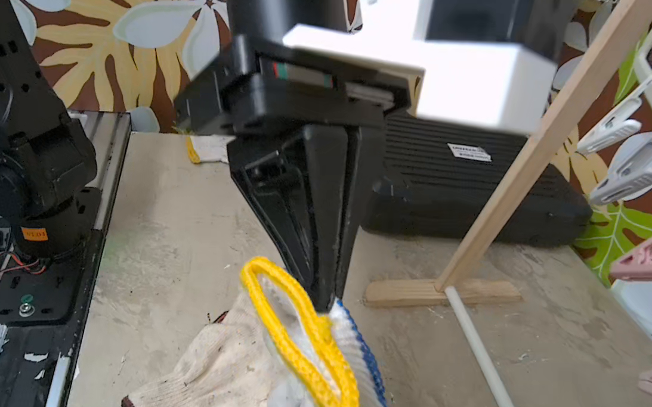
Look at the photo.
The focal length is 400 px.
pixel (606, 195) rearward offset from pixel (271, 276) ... 0.18m.
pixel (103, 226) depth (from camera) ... 0.49m.
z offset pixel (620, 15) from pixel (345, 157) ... 0.13m.
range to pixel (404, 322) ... 0.48m.
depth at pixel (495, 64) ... 0.11m.
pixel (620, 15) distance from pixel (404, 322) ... 0.33m.
